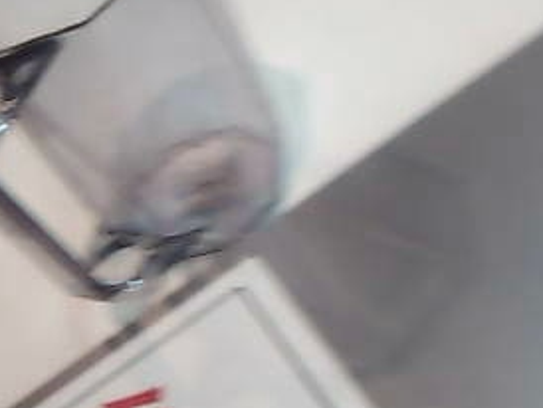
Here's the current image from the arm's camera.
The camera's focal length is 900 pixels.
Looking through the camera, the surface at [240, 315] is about twenty-five centimetres away.
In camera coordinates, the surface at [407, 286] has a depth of twenty-three centimetres.
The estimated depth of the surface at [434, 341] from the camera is twenty-two centimetres.
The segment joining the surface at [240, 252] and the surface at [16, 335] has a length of nine centimetres.
